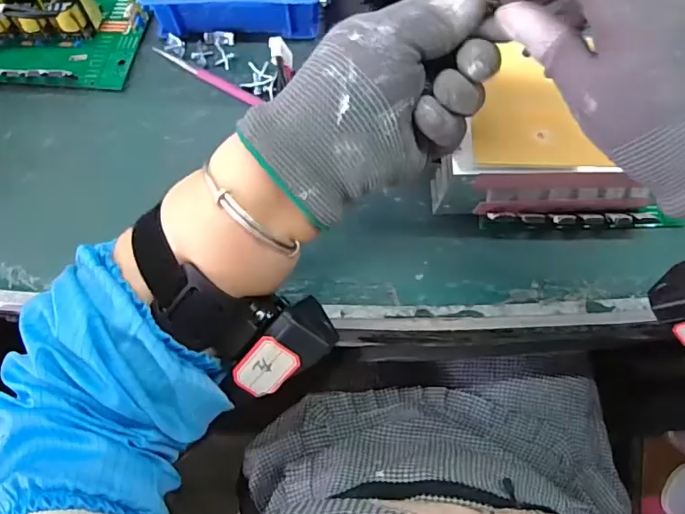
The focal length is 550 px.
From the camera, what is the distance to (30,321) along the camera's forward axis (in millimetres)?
255

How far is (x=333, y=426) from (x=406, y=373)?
0.320 feet

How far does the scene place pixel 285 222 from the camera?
10.17 inches

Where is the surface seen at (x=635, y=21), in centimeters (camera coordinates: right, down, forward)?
(10.7, -8.6, 16.6)

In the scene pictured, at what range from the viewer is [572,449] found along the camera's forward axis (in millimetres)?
474

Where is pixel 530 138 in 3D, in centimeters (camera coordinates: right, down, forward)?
(11.1, -7.0, 30.6)

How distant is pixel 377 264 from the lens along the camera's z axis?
382 millimetres

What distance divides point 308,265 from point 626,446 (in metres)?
0.668

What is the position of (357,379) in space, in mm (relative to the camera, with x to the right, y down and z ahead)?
(14, 132, 579)

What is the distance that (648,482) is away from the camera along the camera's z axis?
2.352ft

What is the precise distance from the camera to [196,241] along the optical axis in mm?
250

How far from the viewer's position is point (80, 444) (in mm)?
235

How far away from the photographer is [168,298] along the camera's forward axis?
0.821 feet

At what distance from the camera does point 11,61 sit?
1.390 feet

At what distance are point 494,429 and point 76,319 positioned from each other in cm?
38.4
